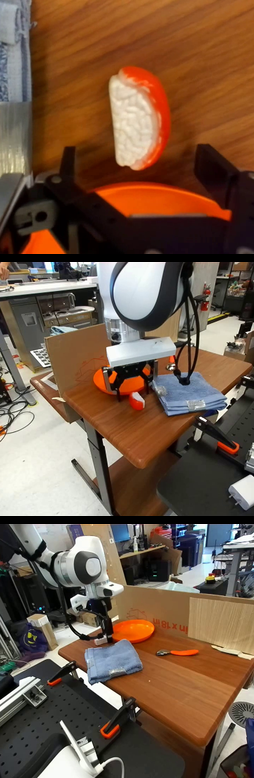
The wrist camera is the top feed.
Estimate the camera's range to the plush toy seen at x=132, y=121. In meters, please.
About 0.143 m from the camera.
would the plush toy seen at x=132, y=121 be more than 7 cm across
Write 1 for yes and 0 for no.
0
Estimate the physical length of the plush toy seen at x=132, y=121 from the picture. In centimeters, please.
Best guess, 5.7 cm.
